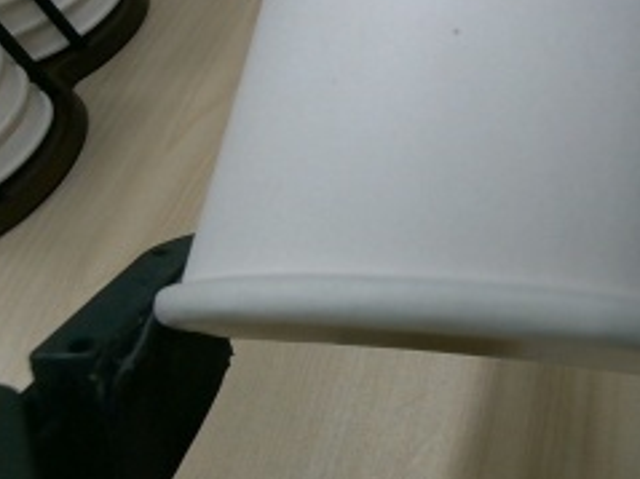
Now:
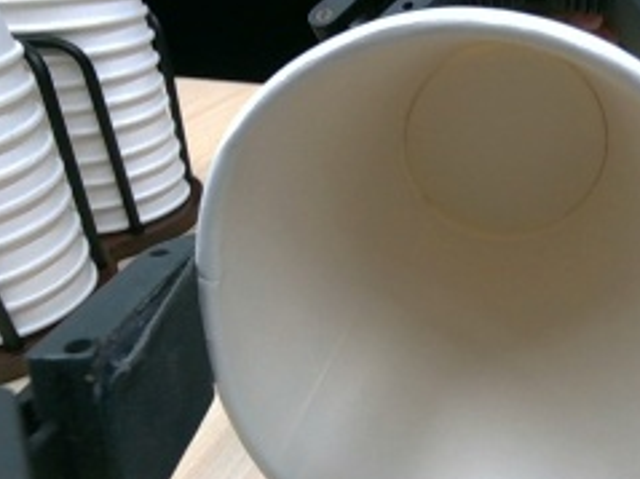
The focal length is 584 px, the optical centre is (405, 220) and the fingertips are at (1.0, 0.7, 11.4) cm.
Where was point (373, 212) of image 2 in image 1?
out of view
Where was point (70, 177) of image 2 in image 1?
out of view
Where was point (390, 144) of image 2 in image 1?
out of view
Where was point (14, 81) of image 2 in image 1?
out of view
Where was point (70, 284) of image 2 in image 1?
[22, 121]
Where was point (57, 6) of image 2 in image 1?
out of view
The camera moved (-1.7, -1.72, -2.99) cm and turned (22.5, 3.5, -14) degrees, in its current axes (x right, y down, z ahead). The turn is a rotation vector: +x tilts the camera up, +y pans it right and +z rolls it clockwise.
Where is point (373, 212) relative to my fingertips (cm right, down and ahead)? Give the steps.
In image 1: out of view, so can't triangulate
Depth by eye: about 11.6 cm
Right of the camera = (x - centre x) * depth / focal length = (373 - 405) * 11.6 / 584 = -0.6 cm
Down from the camera = (y - centre y) * depth / focal length = (212 - 220) * 11.6 / 584 = -0.2 cm
From the fingertips = (right, down, depth) - fingertips = (-0.6, -0.2, 11.6) - (1.0, 0.7, 11.4) = (-1.6, -0.9, 0.2) cm
Would closing now pinch that exact spot? maybe
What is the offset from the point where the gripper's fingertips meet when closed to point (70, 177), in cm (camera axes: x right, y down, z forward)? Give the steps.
In image 1: out of view, so can't triangulate
Depth by eye: about 27.6 cm
Right of the camera = (x - centre x) * depth / focal length = (70 - 405) * 27.6 / 584 = -15.8 cm
Down from the camera = (y - centre y) * depth / focal length = (177 - 220) * 27.6 / 584 = -2.0 cm
From the fingertips = (right, down, depth) - fingertips = (-15.8, -2.0, 27.6) - (1.0, 0.7, 11.4) = (-16.8, -2.7, 16.2) cm
Would closing now pinch that exact spot? no
